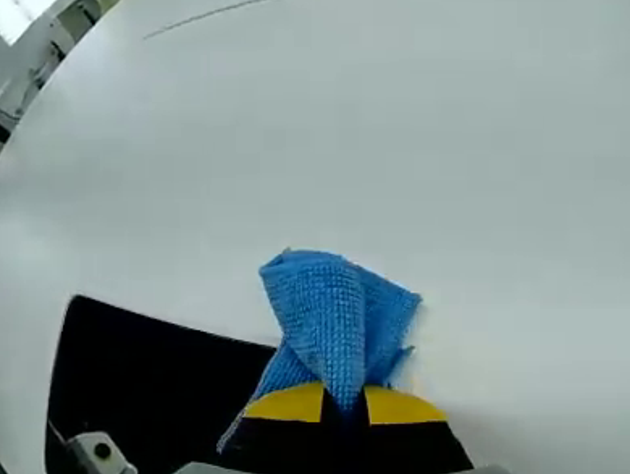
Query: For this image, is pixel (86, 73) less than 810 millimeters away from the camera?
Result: yep
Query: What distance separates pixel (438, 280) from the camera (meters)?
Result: 0.143
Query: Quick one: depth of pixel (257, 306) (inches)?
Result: 6.4
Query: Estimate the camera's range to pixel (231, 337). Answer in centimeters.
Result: 15.7
